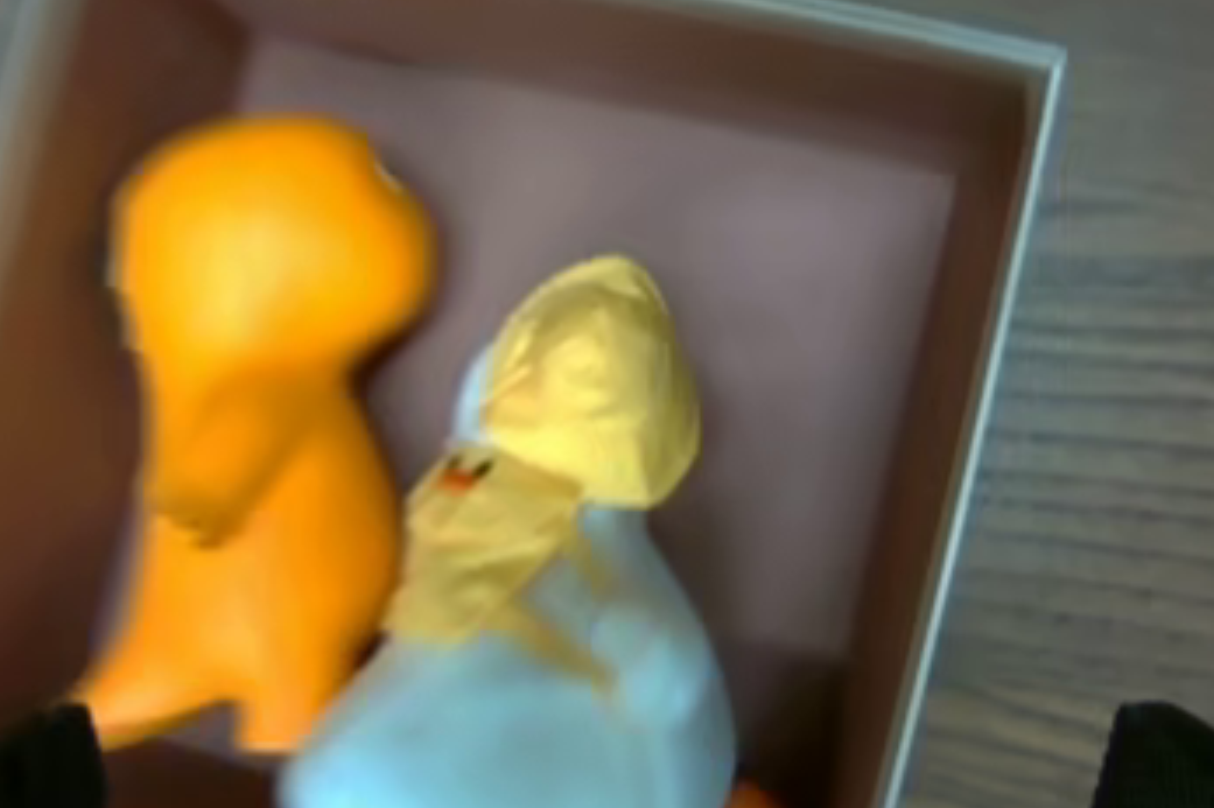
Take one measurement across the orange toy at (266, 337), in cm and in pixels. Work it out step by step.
True size: about 12.3 cm
Opposite edges: (238, 701), (283, 122)
Size in pixels = sqrt((283 - 238)^2 + (701 - 122)^2) = 581 px
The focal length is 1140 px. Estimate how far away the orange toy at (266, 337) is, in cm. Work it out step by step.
Distance = focal length * true size / size in pixels = 1140 * 12.3 / 581 = 24.1 cm
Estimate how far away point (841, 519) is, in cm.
27.3
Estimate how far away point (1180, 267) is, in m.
0.267
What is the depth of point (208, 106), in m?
0.290
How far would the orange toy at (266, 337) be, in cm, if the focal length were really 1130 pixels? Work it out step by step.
Distance = focal length * true size / size in pixels = 1130 * 12.3 / 581 = 23.9 cm
